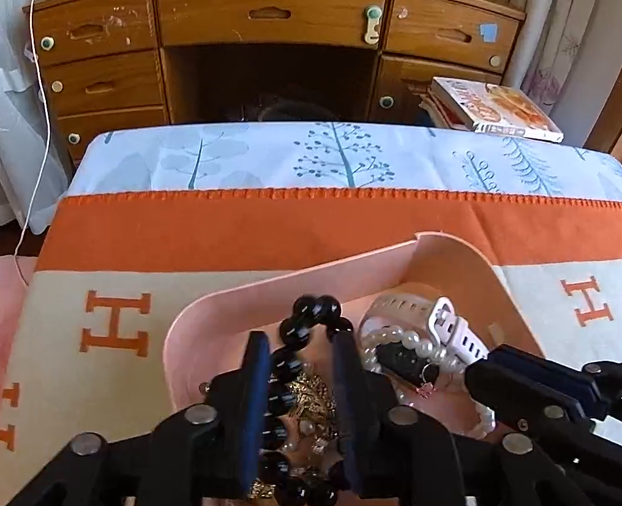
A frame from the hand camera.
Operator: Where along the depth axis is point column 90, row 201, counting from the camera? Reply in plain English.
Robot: About 10.4 inches from the camera.
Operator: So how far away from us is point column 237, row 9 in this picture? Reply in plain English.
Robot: 25.9 inches or so.
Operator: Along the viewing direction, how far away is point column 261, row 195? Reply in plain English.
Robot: 11.0 inches.
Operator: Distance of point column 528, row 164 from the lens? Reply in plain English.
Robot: Roughly 13.7 inches from the viewpoint.
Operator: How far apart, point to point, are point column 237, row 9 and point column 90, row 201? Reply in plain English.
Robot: Estimated: 24.0 inches.
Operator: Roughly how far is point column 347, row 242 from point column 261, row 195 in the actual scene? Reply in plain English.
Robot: Roughly 3.0 inches in a straight line.
